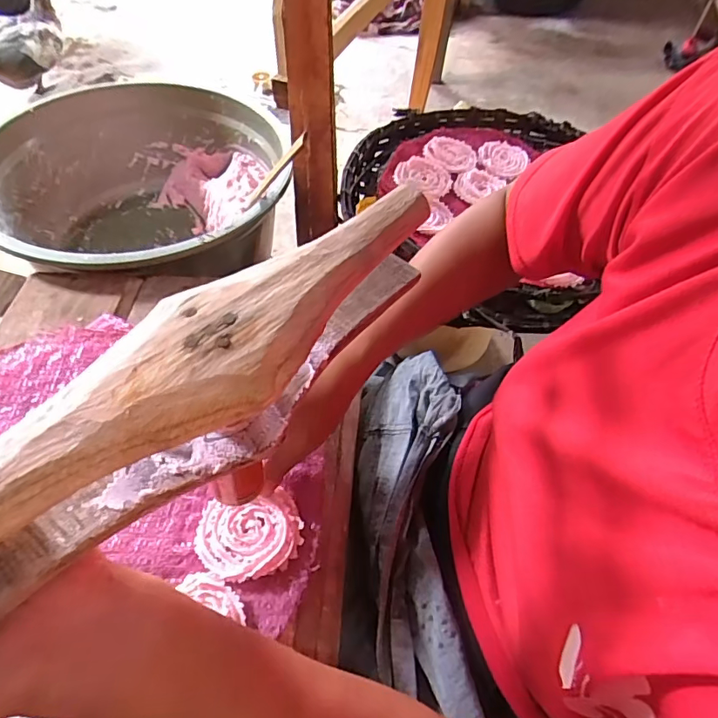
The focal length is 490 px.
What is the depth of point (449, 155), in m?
0.700
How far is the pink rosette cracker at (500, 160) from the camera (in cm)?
72.1
